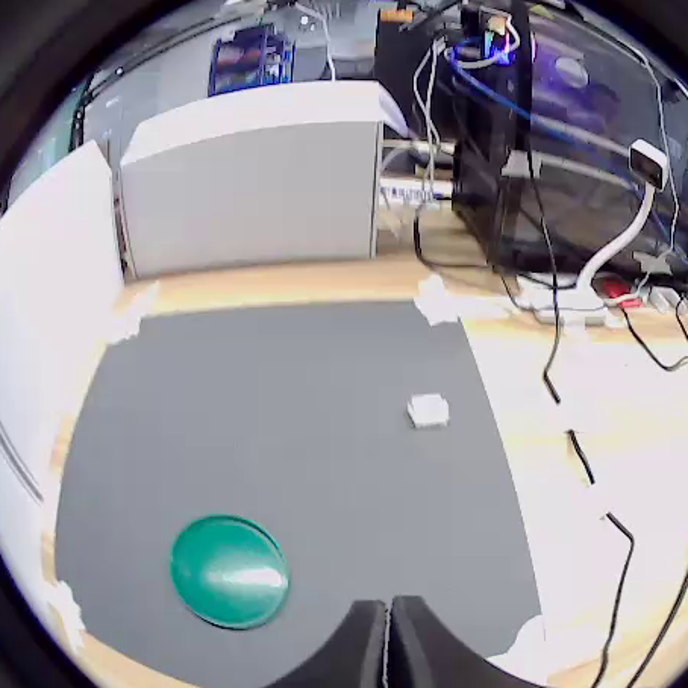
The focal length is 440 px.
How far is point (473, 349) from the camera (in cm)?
39.5
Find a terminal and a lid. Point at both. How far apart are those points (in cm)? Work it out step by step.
Terminal: pixel (428, 408), depth ≈ 33.0 cm
Lid: pixel (229, 569), depth ≈ 22.8 cm
Offset in the image plane ≈ 16.5 cm
Depth offset = 33.0 - 22.8 = 10.2 cm
Distance = sqrt(offset in the image plane^2 + depth offset^2) = sqrt(16.5^2 + 10.2^2) = 19.4 cm
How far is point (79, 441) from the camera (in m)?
0.283
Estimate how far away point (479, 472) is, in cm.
29.8
